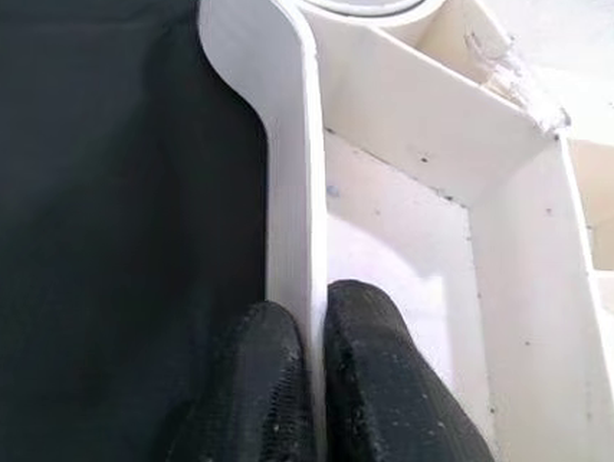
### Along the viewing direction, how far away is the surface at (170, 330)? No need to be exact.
5 inches

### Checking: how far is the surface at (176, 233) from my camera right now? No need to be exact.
5 inches

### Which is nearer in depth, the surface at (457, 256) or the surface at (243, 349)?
the surface at (243, 349)

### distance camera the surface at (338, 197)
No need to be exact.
6 inches

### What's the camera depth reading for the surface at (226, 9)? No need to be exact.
5 inches

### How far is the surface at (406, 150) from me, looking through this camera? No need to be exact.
6 inches

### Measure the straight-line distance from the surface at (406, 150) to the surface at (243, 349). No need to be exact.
4 inches

